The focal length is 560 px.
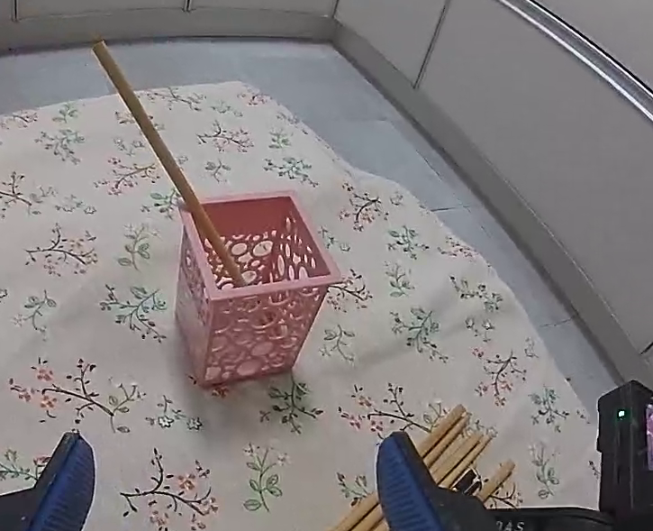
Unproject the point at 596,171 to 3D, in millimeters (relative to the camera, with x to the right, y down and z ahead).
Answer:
(453, -159, 839)

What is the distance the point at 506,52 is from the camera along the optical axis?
0.95 meters

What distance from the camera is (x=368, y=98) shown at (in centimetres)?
129.3

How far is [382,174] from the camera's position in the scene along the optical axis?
107.3 centimetres

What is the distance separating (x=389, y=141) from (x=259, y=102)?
2.002 ft

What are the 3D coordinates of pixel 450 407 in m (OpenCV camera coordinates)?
(0.094, 0.103, 0.397)

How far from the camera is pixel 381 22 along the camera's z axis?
1.24 meters

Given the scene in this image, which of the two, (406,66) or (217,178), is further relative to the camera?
(406,66)

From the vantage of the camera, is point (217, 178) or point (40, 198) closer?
point (40, 198)

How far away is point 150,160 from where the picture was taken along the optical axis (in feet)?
1.60

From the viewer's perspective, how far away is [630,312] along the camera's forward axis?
32.04 inches

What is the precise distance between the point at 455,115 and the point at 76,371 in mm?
966

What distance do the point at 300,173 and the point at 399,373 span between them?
8.51 inches

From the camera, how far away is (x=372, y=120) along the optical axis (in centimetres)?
121.7

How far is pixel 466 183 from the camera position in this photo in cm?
114.4

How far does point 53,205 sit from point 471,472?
1.245 feet

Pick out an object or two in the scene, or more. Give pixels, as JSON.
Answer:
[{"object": "pink holder", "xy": [252, 286]}]

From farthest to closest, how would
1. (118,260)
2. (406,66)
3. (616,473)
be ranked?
(406,66) > (118,260) > (616,473)
